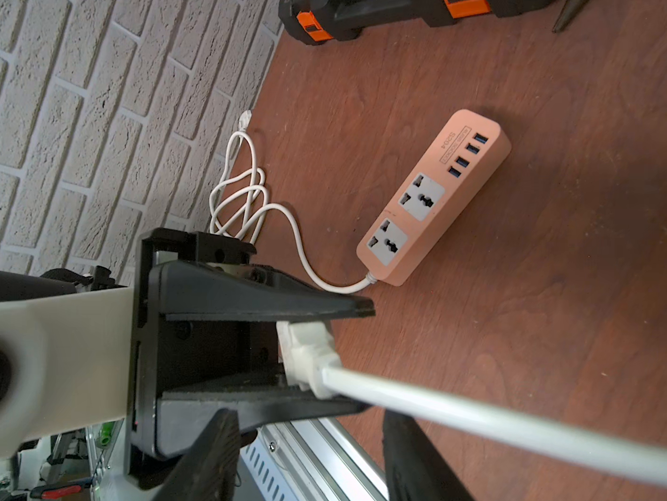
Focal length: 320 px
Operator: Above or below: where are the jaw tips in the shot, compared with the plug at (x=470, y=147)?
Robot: below
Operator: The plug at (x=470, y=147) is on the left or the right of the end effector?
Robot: right
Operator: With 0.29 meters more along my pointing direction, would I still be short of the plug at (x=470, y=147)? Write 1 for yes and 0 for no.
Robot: 0
